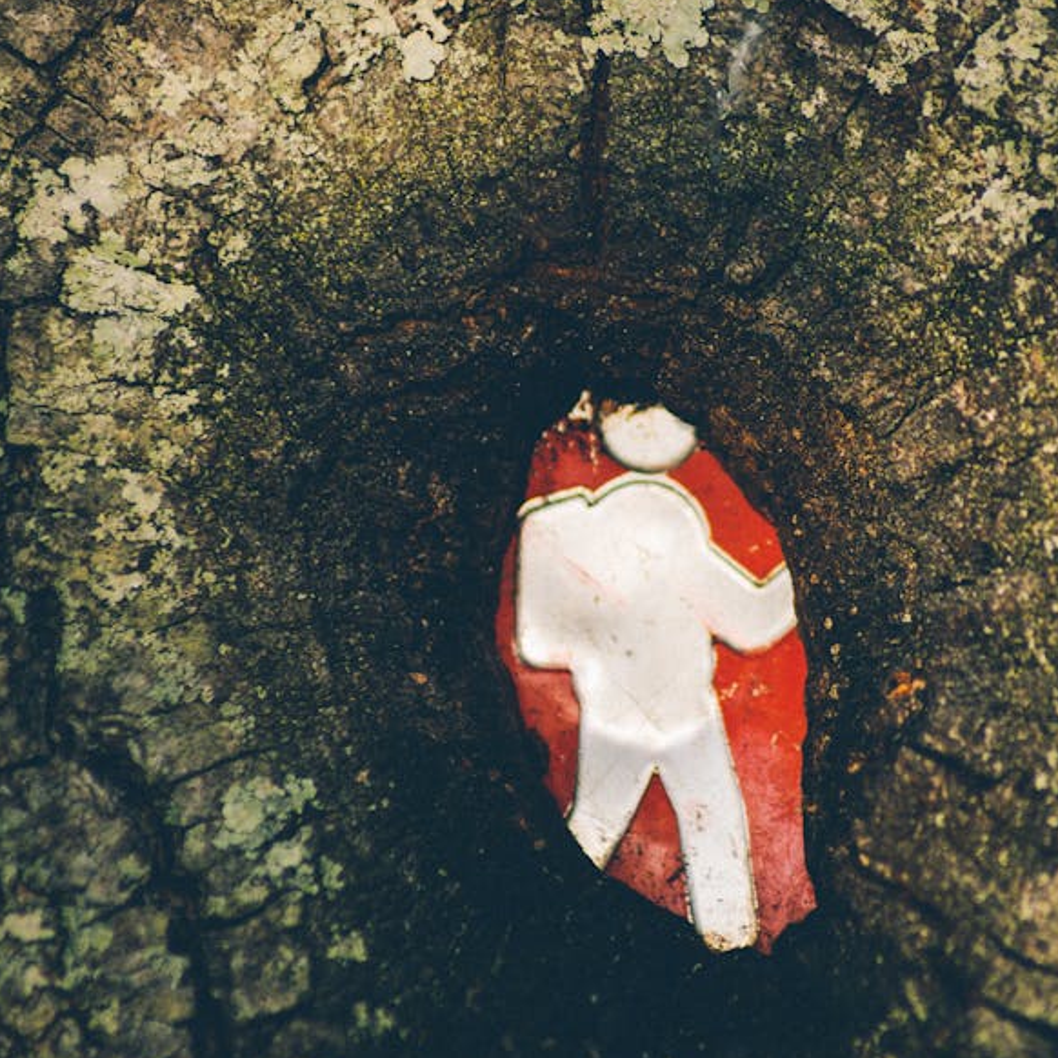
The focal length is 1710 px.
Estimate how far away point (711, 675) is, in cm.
23.5
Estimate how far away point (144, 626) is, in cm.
20.2
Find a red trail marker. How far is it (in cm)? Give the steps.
Position in the image: (660, 669)
Endpoints: (584, 397), (737, 948)
Apparent size = sqrt((737 - 584)**2 + (948 - 397)**2) = 572 px
True size ~ 7.8 cm
Distance from the camera = focal length * true size / apparent size = 1710 * 7.8 / 572 = 23.3 cm
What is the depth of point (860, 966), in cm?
20.4
